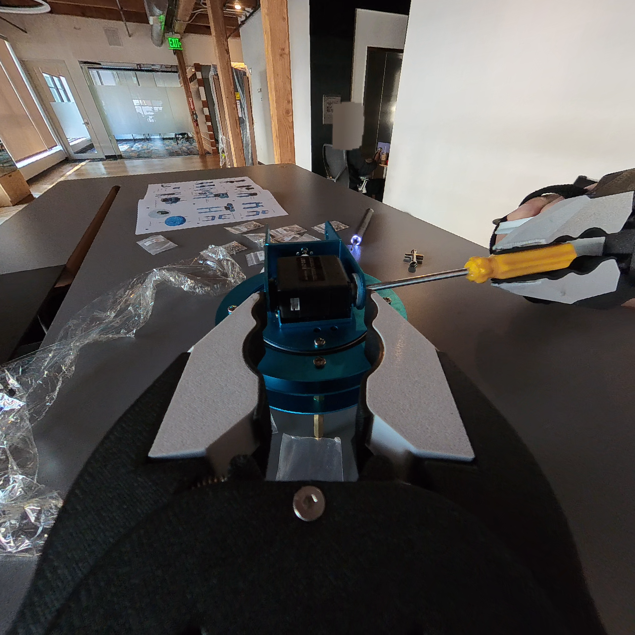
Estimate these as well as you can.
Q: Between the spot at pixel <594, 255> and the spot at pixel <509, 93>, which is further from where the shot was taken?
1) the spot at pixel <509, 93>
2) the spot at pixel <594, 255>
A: 1) the spot at pixel <509, 93>
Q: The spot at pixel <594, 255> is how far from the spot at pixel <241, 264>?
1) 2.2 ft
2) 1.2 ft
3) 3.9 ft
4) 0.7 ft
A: 2) 1.2 ft
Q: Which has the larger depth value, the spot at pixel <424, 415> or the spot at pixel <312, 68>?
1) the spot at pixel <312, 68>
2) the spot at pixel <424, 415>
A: 1) the spot at pixel <312, 68>
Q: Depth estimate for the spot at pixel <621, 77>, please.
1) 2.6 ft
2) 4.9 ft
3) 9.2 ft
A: 2) 4.9 ft
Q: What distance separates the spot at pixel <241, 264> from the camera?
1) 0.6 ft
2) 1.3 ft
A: 2) 1.3 ft
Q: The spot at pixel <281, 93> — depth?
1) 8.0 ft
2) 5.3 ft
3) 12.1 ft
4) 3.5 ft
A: 1) 8.0 ft
